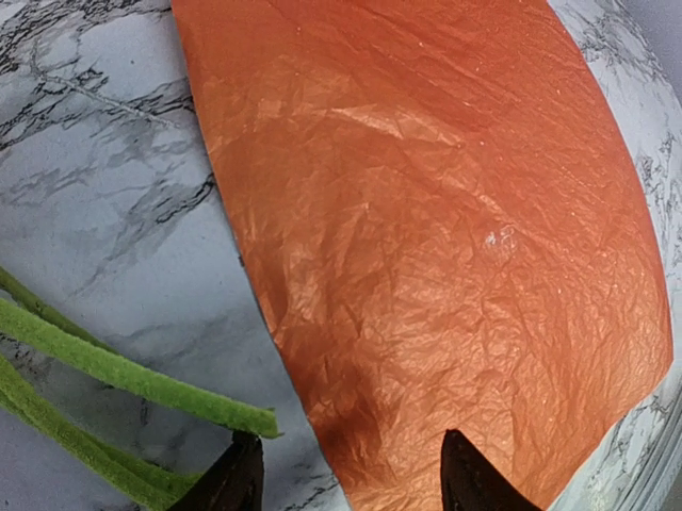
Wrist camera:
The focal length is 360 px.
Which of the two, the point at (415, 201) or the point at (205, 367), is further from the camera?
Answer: It's the point at (415, 201).
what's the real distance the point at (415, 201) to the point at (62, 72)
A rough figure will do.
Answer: The distance is about 5 in.
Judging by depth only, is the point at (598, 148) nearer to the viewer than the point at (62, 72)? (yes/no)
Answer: no
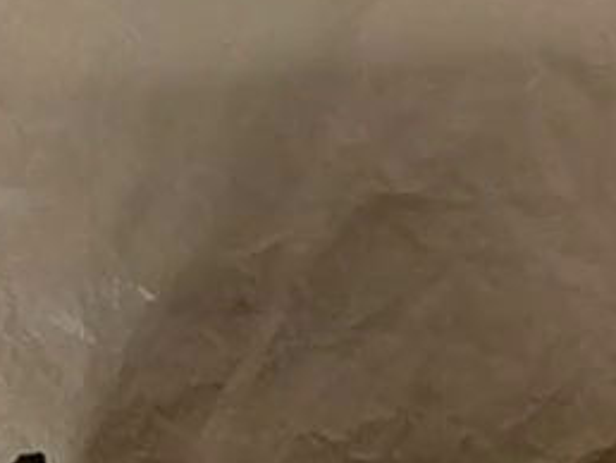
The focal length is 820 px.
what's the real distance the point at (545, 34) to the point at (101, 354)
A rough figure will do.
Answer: The distance is about 3 in.
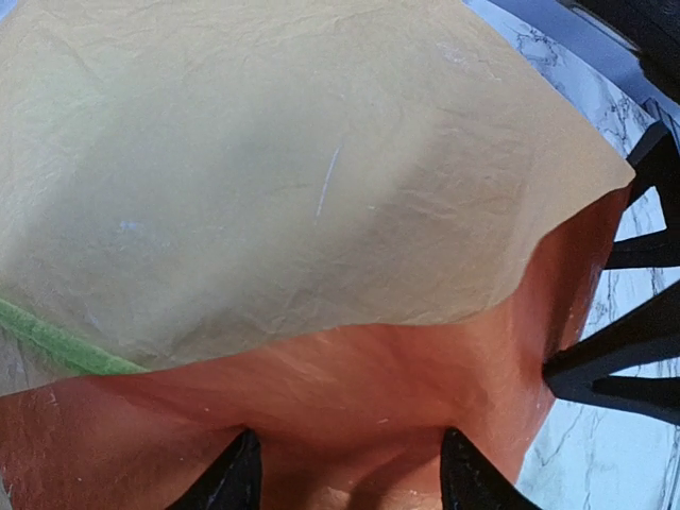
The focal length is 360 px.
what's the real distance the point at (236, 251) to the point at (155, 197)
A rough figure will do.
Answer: The distance is about 2 in.
